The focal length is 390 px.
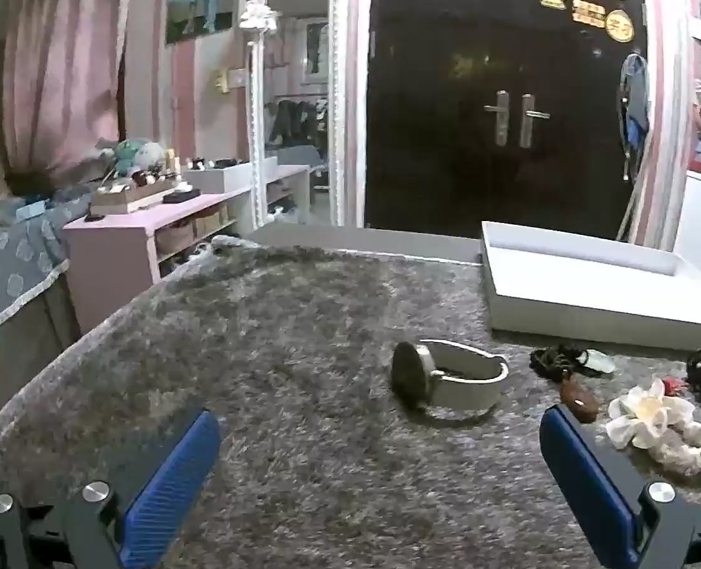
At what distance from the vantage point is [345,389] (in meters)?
0.255

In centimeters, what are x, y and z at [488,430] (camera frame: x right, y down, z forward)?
(8.4, 8.9, 21.7)

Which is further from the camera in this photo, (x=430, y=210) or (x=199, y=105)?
(x=430, y=210)

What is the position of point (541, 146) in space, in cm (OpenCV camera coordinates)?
(92.5, -69.1, 167.6)

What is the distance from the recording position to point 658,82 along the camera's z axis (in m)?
1.289

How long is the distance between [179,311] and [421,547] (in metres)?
0.298

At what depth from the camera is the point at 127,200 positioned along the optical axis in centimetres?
123.0

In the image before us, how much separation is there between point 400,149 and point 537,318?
170.9 centimetres

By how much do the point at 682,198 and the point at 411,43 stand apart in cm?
149.5

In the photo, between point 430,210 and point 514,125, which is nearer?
point 514,125

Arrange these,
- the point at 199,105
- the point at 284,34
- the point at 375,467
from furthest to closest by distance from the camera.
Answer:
the point at 199,105, the point at 284,34, the point at 375,467

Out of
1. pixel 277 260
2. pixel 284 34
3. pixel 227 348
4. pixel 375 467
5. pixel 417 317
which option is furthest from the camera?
pixel 284 34

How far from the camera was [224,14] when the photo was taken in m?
1.456

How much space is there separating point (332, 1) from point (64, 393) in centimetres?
169.5

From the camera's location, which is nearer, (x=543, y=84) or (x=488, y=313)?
(x=488, y=313)

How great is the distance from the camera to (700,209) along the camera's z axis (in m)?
1.147

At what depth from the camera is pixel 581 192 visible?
66.96 inches

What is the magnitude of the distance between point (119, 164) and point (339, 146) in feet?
3.938

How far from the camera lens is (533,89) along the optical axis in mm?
1575

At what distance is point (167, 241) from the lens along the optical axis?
4.329 feet

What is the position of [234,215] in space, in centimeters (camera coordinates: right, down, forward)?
(-54.6, -32.7, 176.1)

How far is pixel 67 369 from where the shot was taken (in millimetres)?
254

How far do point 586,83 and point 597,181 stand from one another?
0.515m
